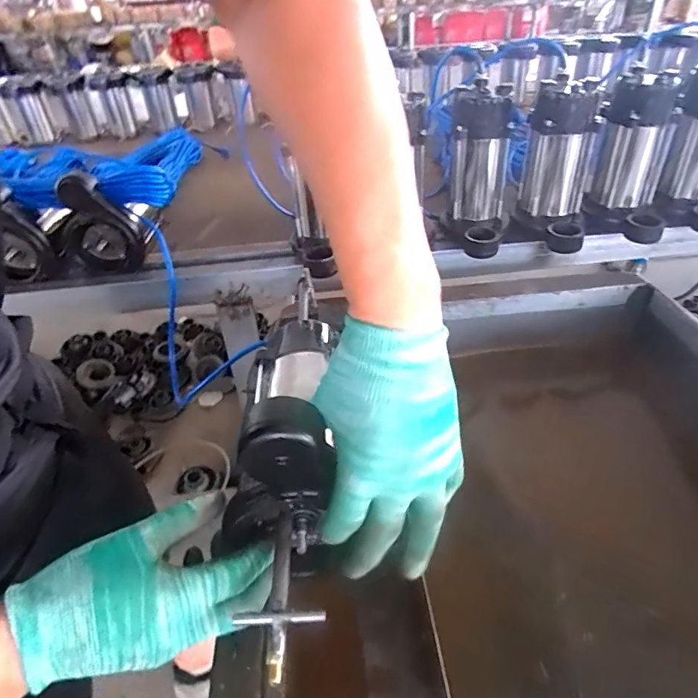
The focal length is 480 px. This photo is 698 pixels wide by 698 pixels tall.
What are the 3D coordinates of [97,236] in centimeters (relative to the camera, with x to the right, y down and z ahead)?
(-40.5, -18.5, 77.7)

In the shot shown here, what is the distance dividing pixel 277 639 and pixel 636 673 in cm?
42.4

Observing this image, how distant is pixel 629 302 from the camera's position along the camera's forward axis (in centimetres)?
71.9

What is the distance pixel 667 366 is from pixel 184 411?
4.479ft

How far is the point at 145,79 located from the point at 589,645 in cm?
161.9

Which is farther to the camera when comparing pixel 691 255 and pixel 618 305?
pixel 691 255

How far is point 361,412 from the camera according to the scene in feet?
0.982

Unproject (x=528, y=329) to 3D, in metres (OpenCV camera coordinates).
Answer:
(0.278, -0.032, 0.730)

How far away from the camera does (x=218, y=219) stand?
3.704 ft

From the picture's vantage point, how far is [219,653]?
368 millimetres

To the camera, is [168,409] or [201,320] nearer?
[168,409]

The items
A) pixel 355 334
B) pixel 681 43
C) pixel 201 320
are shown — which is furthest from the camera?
pixel 201 320

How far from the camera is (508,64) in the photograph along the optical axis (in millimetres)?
1374

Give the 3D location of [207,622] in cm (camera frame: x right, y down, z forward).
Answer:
(-8.9, 17.3, 32.1)

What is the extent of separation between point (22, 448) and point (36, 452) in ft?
0.035

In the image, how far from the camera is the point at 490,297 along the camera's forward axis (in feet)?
2.255

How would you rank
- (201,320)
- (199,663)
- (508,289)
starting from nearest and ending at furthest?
(508,289)
(199,663)
(201,320)

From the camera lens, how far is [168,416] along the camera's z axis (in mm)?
1586

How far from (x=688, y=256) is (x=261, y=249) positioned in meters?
2.036

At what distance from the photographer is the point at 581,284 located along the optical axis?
2.284ft

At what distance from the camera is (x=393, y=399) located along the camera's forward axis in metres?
0.298

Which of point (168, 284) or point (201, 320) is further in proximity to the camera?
point (201, 320)

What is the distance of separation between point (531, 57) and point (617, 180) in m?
0.821
